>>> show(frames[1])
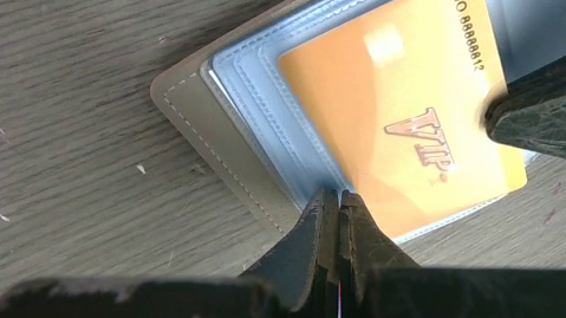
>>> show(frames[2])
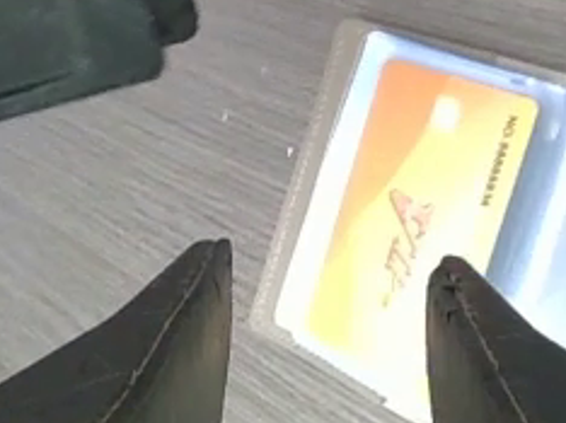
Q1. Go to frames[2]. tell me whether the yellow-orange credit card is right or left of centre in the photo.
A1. right

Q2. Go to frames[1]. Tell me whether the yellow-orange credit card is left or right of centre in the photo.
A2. right

